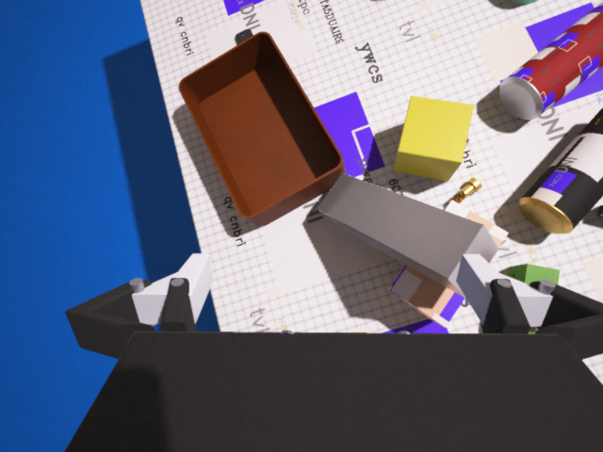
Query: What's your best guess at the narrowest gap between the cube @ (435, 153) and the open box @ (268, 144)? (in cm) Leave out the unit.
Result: 5.5
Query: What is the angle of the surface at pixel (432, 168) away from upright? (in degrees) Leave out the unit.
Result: 0
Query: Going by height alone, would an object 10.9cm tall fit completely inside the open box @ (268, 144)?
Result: no
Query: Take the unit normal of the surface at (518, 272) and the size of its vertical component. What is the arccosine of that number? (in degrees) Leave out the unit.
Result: 90
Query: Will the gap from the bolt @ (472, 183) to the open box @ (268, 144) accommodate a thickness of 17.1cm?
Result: no
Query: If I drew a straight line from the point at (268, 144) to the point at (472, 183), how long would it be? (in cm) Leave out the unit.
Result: 24.1
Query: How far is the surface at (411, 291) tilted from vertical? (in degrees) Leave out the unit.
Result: 90
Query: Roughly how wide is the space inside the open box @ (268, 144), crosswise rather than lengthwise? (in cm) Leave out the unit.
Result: 12.1
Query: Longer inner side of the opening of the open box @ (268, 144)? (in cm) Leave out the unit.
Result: 19.0
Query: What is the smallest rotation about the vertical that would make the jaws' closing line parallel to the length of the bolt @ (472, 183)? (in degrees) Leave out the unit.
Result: 40
